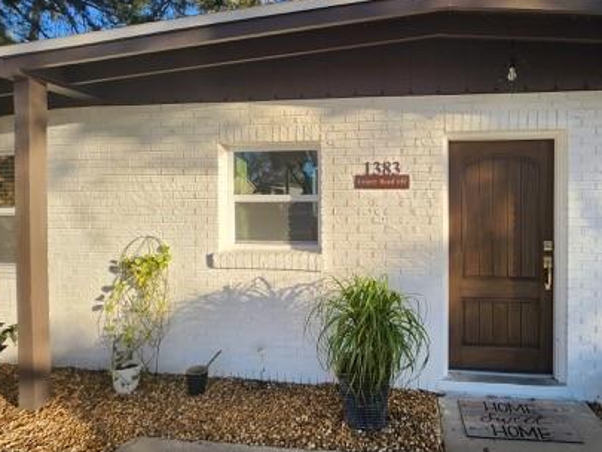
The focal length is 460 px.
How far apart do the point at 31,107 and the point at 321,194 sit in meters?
2.47

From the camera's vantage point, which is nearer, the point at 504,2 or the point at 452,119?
the point at 504,2

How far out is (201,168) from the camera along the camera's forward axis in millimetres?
4603

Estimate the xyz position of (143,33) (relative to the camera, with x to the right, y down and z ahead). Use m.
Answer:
(-1.17, -1.47, 3.66)

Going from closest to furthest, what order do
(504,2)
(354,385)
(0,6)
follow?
(504,2) < (354,385) < (0,6)

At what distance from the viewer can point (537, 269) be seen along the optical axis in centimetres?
396

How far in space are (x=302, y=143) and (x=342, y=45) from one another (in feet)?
3.46

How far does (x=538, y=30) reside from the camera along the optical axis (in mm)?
3208

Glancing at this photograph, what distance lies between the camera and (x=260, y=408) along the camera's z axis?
3.98m

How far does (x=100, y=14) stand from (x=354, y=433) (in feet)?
25.2

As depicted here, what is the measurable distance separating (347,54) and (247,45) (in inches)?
35.1

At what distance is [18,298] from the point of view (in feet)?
13.5

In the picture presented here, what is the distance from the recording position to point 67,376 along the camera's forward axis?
4.91 m

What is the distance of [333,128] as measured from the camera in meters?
4.20

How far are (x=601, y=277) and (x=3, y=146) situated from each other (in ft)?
19.8

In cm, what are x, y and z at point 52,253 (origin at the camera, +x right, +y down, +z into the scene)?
(-246, 26, 510)

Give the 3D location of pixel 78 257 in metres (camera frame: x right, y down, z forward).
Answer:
(-2.20, 0.31, 5.04)

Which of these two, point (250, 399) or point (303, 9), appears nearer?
point (303, 9)

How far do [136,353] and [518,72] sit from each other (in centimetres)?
443

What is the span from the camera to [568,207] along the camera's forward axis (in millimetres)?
3684

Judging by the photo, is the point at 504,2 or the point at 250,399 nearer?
the point at 504,2

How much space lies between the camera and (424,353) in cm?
407

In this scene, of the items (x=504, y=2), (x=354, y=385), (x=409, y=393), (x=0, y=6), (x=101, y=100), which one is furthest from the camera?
(x=0, y=6)
